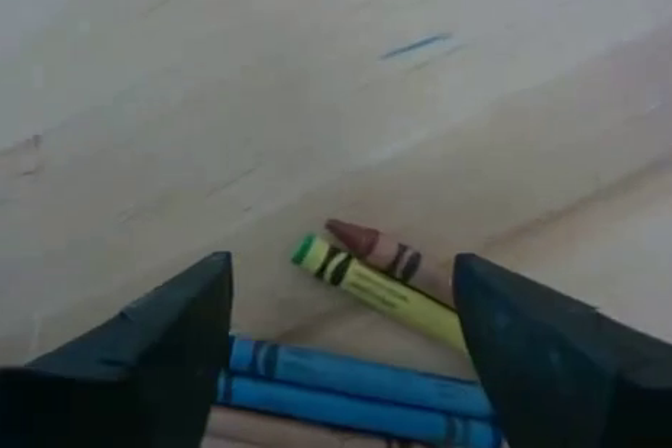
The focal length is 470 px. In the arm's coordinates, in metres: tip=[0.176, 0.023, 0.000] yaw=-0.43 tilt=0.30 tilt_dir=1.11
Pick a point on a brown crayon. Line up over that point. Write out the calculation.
Brown crayon: pixel (235, 425)
Spot straight below the gripper: (343, 267)
Error right in the picture ~ -0.027 m
Error up in the picture ~ -0.043 m
Picture right, in the arm's axes = (cos(yaw), sin(yaw)) = (cos(-0.43), sin(-0.43)) = (0.909, -0.417)
Picture up, in the arm's axes = (-sin(yaw), cos(yaw)) = (0.417, 0.909)
Move = error right * picture right + error up * picture up = -0.027 * (0.909, -0.417) + (-0.043) * (0.417, 0.909) = (-0.042, -0.028) m
Goal = tip + move = (0.176, 0.023) + (-0.042, -0.028) = (0.134, -0.005) m
Distance to move = sqrt((-0.042)**2 + (-0.028)**2) = 0.050 m
Lined up before moving (within 0.02 m)? 0.050 >= 0.02, so no
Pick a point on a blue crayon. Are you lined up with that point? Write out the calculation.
Blue crayon: pixel (296, 366)
Spot straight below the gripper: (343, 267)
Error right in the picture ~ -0.011 m
Error up in the picture ~ -0.024 m
Picture right, in the arm's axes = (cos(yaw), sin(yaw)) = (cos(-0.43), sin(-0.43)) = (0.909, -0.417)
Picture up, in the arm's axes = (-sin(yaw), cos(yaw)) = (0.417, 0.909)
Move = error right * picture right + error up * picture up = -0.011 * (0.909, -0.417) + (-0.024) * (0.417, 0.909) = (-0.020, -0.017) m
Goal = tip + move = (0.176, 0.023) + (-0.020, -0.017) = (0.156, 0.006) m
Distance to move = sqrt((-0.020)**2 + (-0.017)**2) = 0.026 m
Lined up (within 0.02 m)? 0.026 >= 0.02, so no
